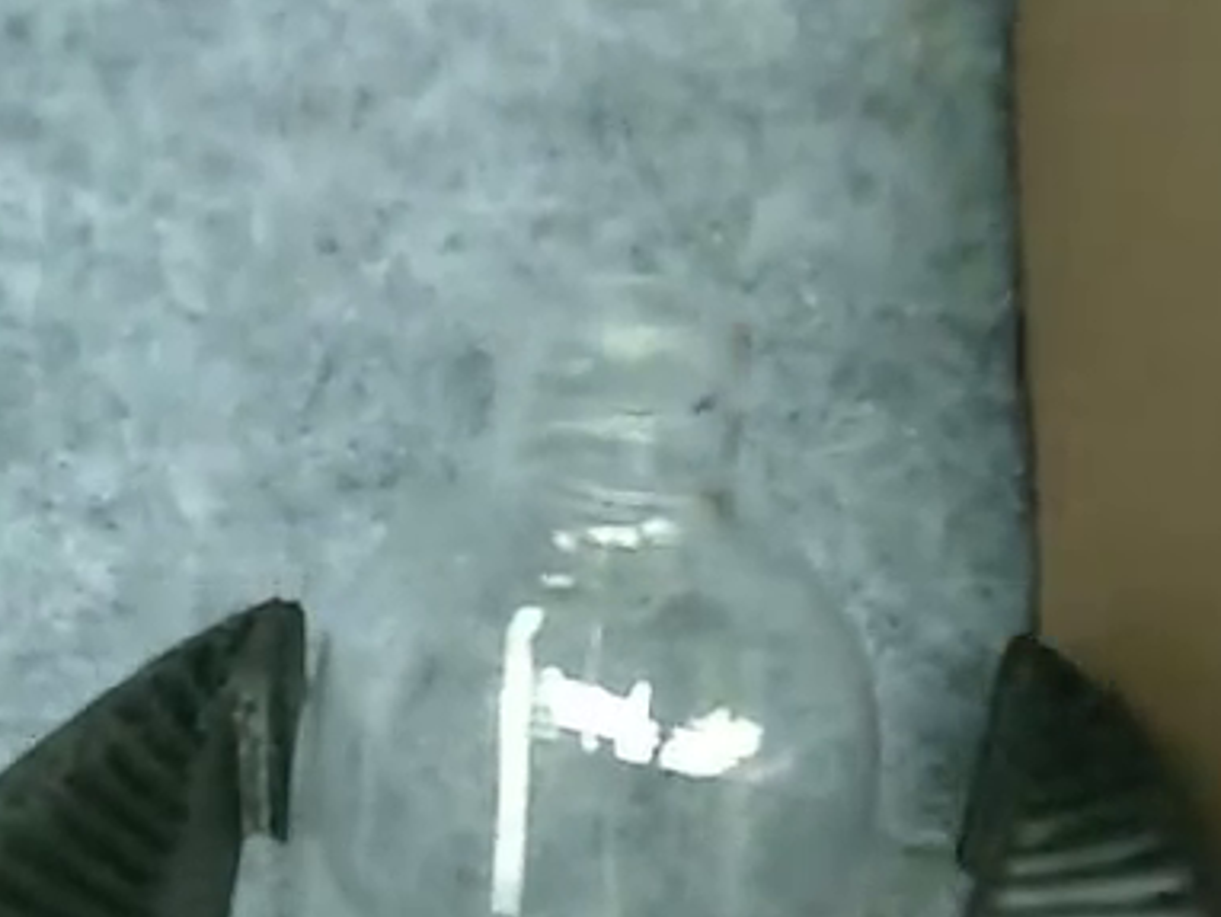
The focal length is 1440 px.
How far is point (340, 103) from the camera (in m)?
0.116
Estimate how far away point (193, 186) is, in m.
0.117
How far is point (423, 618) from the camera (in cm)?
11.9
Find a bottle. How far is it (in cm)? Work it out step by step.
Pixel: (589, 787)
Endpoints: (312, 709), (875, 719)
Size in the image = √((875 − 312)² + (719 − 709)²) = 563 px
Real size ≈ 4.9 cm
Depth = focal length × real size ÷ size in the image = 1440 × 4.9 ÷ 563 = 12.5 cm
